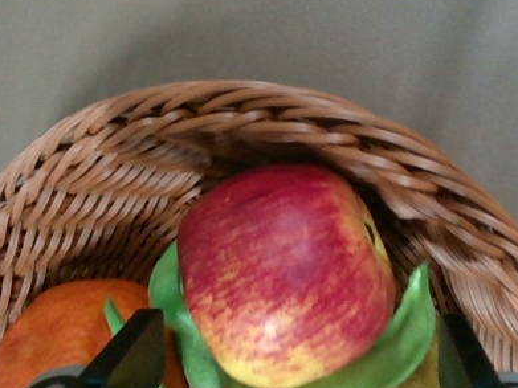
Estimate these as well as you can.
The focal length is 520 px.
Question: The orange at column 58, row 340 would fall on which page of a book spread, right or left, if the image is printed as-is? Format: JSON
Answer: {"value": "left"}

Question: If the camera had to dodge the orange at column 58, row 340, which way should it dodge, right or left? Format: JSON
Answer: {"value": "right"}

